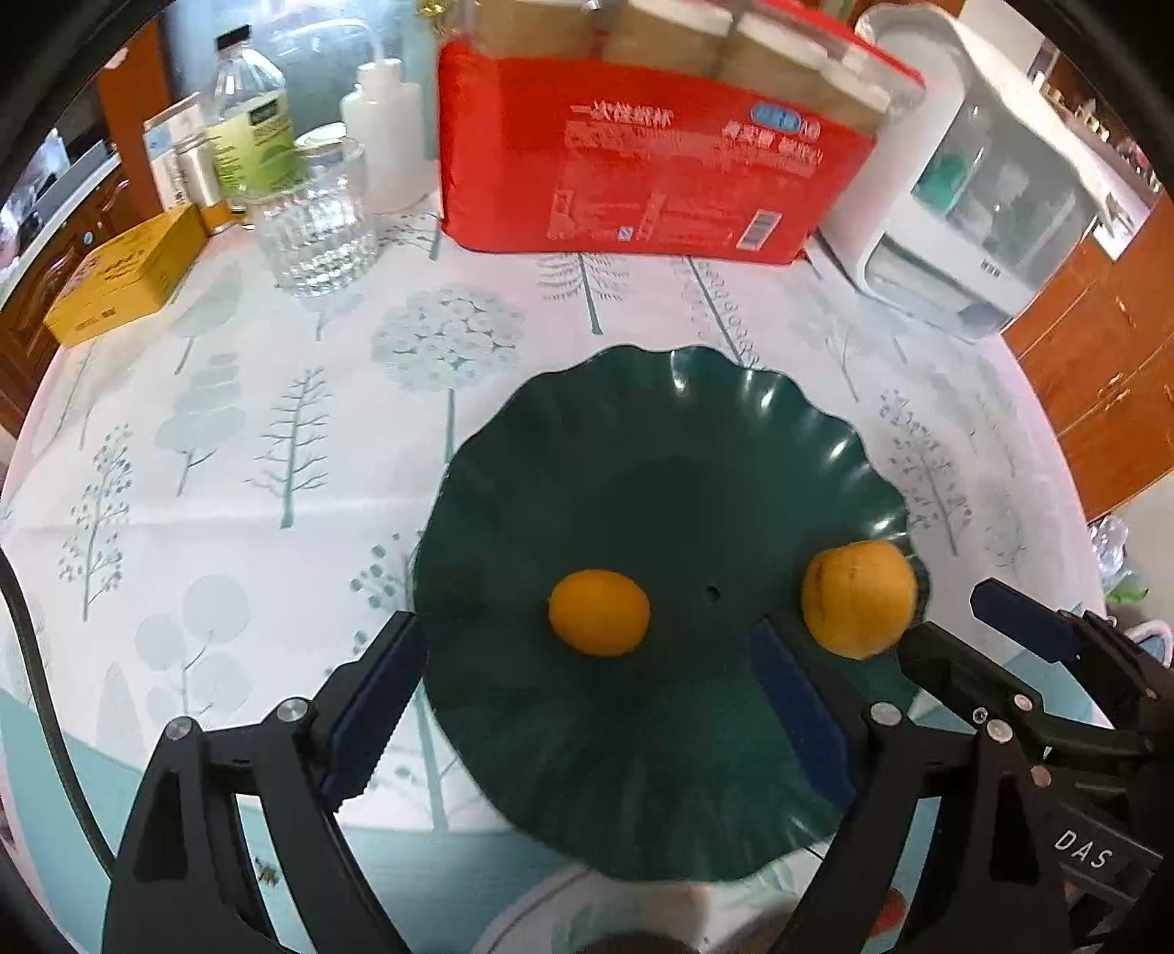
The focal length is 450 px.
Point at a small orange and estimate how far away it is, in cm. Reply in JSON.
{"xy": [600, 611], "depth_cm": 15.3}
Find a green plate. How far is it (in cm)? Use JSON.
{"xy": [661, 456], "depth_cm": 20.9}
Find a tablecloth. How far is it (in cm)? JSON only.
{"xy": [221, 441], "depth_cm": 18.5}
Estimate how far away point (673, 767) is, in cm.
15.5
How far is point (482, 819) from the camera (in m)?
0.142
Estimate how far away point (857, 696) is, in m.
0.073
